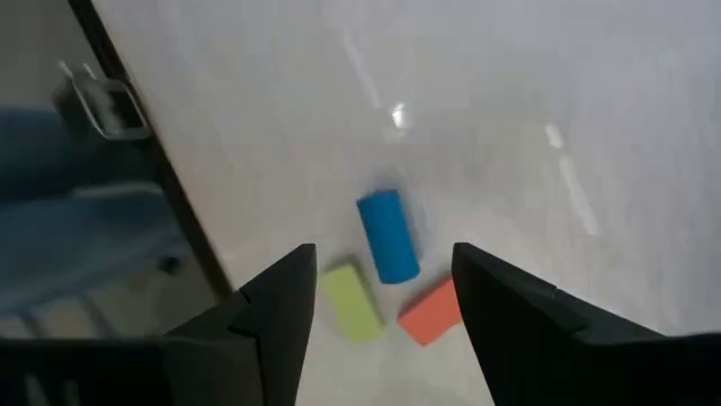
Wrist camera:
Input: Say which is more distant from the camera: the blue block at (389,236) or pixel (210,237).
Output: Pixel (210,237) is further.
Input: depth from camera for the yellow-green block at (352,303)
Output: That's 28.4 cm.
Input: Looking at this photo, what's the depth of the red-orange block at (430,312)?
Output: Roughly 27.8 cm from the viewpoint.
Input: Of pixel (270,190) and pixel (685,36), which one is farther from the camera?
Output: Pixel (270,190) is further away.
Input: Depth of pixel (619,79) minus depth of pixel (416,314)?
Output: Roughly -5.6 cm.
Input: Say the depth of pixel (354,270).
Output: 28.0 cm, roughly.
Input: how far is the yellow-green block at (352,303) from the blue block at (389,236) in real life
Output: roughly 6.9 cm
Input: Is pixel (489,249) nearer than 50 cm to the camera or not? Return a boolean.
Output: true
